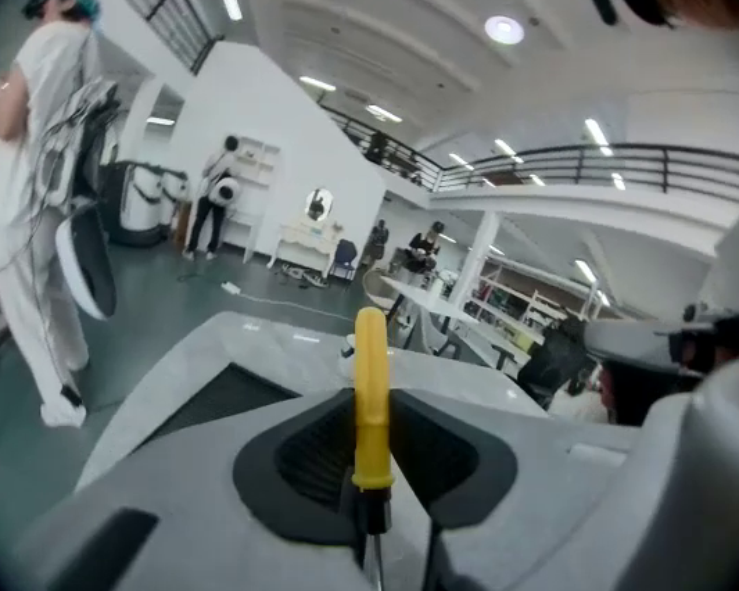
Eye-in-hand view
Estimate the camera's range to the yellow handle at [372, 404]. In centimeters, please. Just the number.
10.0
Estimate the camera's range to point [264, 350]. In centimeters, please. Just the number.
46.4
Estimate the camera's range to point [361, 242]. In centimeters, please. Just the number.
391.8
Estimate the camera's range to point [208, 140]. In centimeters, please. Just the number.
229.6
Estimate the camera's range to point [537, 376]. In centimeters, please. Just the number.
139.5
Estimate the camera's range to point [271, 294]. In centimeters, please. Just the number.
240.2
